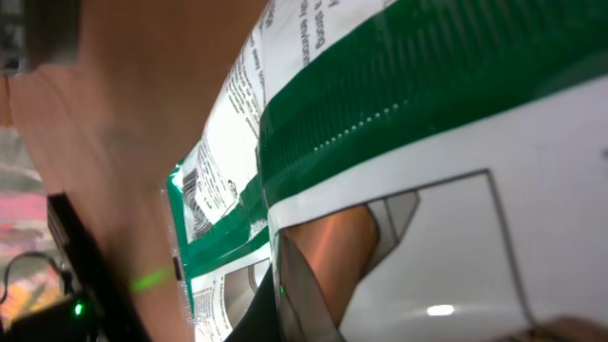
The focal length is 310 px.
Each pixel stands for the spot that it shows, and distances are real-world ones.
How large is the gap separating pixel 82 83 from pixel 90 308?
246mm

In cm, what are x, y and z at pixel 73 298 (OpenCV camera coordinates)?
(-25.3, 14.3, 33.8)

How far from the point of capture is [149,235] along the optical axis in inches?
10.85

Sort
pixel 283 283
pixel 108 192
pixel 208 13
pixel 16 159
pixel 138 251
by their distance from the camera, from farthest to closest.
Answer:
1. pixel 16 159
2. pixel 108 192
3. pixel 138 251
4. pixel 208 13
5. pixel 283 283

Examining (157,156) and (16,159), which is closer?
(157,156)

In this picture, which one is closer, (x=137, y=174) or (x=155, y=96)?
(x=155, y=96)

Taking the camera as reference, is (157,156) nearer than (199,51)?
No

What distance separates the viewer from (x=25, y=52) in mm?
292

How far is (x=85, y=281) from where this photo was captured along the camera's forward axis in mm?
354

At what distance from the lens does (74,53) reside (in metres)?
0.327

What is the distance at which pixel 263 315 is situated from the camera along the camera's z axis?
0.063 m

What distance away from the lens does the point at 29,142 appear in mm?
578

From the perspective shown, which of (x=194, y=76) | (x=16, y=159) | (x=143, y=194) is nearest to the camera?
(x=194, y=76)

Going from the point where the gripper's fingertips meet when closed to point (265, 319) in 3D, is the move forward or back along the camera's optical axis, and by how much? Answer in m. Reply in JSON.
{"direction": "back", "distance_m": 0.033}

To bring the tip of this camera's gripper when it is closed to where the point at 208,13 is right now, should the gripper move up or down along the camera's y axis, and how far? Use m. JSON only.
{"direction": "up", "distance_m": 0.120}

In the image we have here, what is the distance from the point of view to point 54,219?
440 mm

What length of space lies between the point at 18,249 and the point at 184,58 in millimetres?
1008

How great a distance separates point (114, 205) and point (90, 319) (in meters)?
0.127

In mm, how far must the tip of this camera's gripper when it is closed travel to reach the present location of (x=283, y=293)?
24

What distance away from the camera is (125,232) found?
31.4 centimetres

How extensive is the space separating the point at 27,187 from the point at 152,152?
2.644ft

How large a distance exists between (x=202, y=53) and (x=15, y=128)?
0.741 m

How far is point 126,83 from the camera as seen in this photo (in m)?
0.257

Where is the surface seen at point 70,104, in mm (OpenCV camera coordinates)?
(-282, -79, 373)

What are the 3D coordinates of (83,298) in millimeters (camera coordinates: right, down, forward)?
(-243, 144, 340)

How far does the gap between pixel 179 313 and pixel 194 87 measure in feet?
0.622

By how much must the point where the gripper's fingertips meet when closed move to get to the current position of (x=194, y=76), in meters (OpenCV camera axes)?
(-0.065, -0.092, 0.094)
